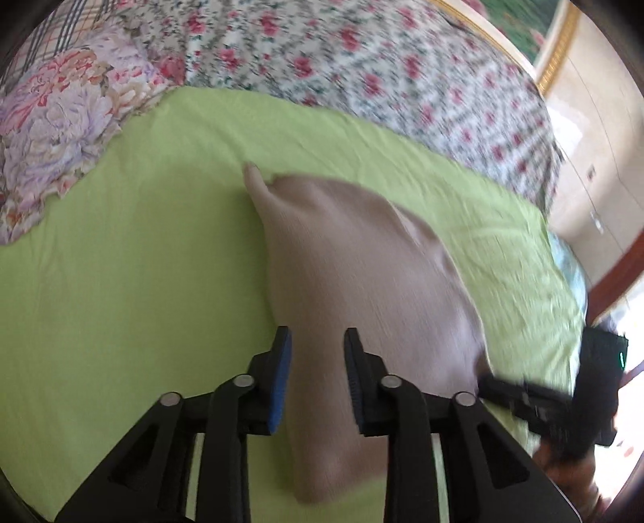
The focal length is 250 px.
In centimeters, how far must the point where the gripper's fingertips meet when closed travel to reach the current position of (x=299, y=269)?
5.7

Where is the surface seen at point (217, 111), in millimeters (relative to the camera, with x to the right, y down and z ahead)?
(-170, -273, 336)

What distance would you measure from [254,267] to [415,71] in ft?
1.618

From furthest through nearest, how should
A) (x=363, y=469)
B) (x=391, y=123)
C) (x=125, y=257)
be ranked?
(x=391, y=123), (x=125, y=257), (x=363, y=469)

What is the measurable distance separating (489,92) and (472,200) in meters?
0.314

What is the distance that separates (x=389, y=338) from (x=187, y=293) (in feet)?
0.559

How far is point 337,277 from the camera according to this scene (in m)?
0.180

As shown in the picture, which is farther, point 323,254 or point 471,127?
point 471,127

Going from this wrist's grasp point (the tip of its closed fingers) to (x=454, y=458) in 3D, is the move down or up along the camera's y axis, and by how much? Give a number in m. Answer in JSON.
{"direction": "down", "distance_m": 0.019}

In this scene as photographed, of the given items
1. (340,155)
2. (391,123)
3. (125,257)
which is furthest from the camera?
(391,123)

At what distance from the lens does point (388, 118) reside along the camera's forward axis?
0.445 metres

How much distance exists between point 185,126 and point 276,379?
15.76 inches

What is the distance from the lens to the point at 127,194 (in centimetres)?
22.5

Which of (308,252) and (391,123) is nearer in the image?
(308,252)

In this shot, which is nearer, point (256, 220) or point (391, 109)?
point (256, 220)

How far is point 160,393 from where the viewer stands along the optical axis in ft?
0.457

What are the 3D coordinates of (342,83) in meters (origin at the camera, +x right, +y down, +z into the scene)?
(0.048, -0.368, 0.383)

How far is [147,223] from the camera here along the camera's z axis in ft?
0.710

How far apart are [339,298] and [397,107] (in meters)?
0.470

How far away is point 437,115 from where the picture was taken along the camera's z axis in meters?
0.436

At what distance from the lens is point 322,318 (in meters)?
0.161

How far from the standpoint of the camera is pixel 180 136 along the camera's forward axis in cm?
29.4

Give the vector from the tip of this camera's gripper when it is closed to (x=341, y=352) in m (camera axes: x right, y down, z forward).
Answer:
(0.016, 0.018, 0.026)

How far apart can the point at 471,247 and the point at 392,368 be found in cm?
35.9

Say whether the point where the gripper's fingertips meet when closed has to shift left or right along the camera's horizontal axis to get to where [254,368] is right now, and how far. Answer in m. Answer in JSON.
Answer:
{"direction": "left", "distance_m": 0.023}

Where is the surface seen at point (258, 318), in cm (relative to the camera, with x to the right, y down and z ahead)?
(-5.0, 4.0, 20.5)

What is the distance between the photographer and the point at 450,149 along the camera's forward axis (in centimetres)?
50.4
